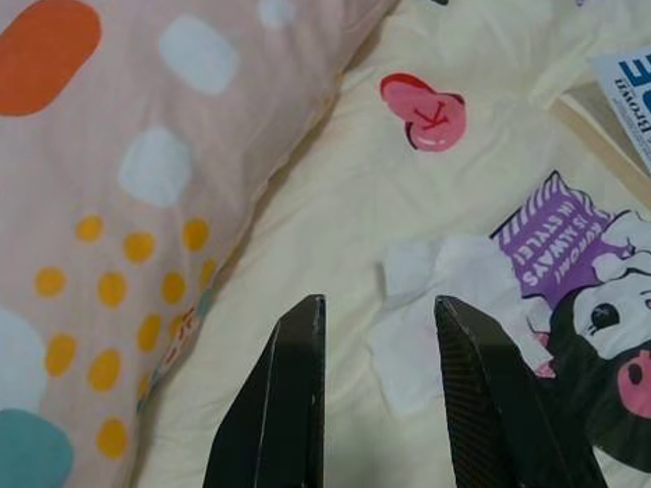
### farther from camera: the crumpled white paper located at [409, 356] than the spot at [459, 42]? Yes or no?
No.

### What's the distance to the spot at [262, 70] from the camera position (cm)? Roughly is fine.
The spot at [262, 70] lies at roughly 31 cm from the camera.

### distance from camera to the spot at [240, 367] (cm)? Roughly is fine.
The distance between the lens and the spot at [240, 367] is 31 cm.

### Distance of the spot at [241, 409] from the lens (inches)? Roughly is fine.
The spot at [241, 409] sits 3 in from the camera.

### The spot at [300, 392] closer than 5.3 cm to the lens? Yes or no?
No.

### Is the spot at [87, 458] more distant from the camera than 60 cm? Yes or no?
No.

